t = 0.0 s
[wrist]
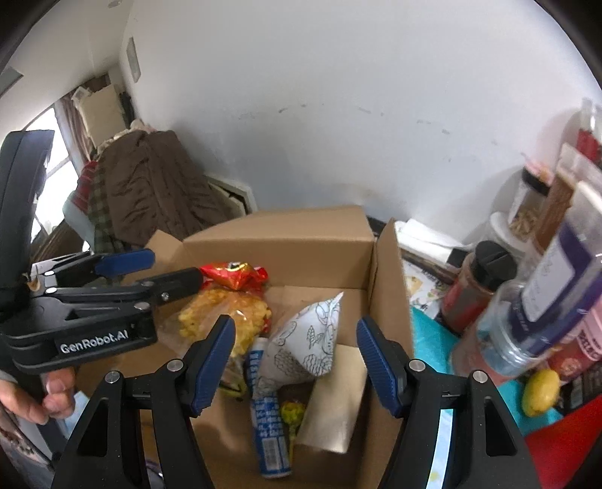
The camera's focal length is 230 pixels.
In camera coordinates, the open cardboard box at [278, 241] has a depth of 24.7 cm.
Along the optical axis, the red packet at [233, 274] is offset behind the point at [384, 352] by 15.6 cm.
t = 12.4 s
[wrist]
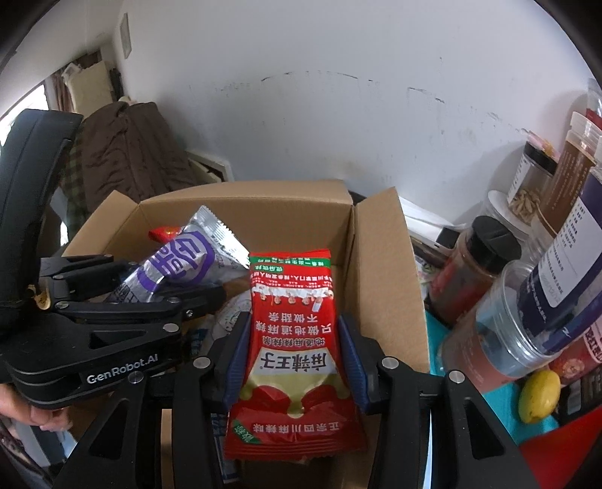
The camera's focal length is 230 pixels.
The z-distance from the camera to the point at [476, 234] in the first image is 27.8 cm.
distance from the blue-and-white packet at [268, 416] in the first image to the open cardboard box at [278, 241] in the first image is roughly 17.7 cm
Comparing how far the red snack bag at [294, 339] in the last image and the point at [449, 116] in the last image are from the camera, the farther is the point at [449, 116] in the last image.
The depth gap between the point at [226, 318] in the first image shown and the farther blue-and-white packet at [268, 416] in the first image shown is 6.7 cm.
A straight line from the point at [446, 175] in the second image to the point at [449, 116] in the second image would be 8.2 cm long.
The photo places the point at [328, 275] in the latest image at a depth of 13.1 cm.
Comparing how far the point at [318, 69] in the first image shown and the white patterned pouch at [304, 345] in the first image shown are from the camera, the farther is the point at [318, 69] in the first image shown.
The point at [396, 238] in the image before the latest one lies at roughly 17.1 cm from the camera.
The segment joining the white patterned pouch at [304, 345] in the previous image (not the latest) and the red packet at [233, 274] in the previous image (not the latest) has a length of 11.6 cm.
